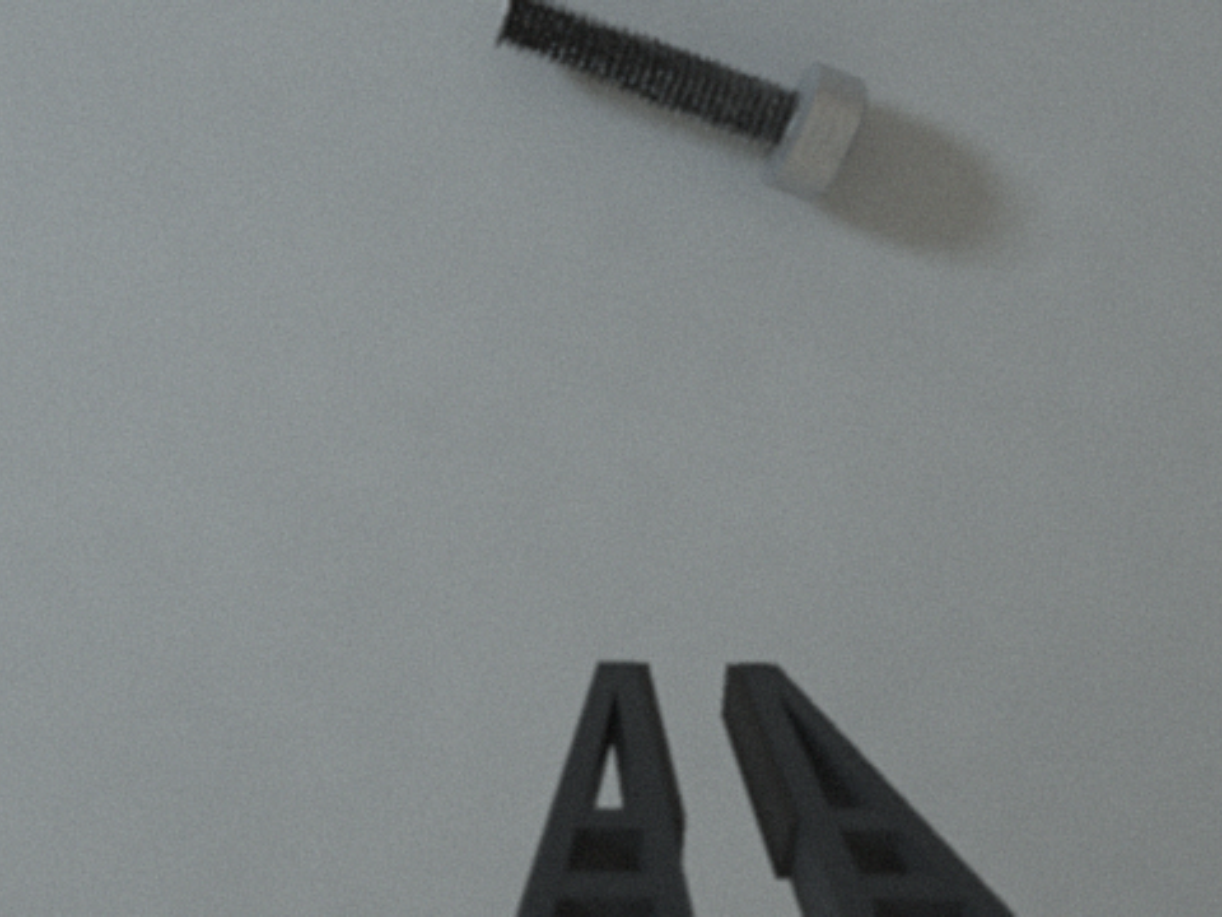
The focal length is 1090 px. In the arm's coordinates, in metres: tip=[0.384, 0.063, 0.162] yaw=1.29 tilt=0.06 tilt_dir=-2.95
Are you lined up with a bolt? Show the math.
Bolt: at (709, 92)
Where the gripper would land: (620, 451)
Error right in the picture ≈ 0.011 m
Error up in the picture ≈ 0.071 m
Picture right, in the arm's axes = (cos(yaw), sin(yaw)) = (cos(1.29), sin(1.29)) = (0.277, 0.961)
Picture up, in the arm's axes = (-sin(yaw), cos(yaw)) = (-0.961, 0.277)
Move = error right × picture right + error up × picture up = 0.011 × (0.277, 0.961) + 0.071 × (-0.961, 0.277) = (-0.065, 0.030) m
Target = tip + move = (0.384, 0.063) + (-0.065, 0.030) = (0.319, 0.093) m
Distance to move = √((-0.065)² + 0.030²) = 0.072 m
Lined up (within 0.02 m)? 0.072 ≥ 0.02, so no
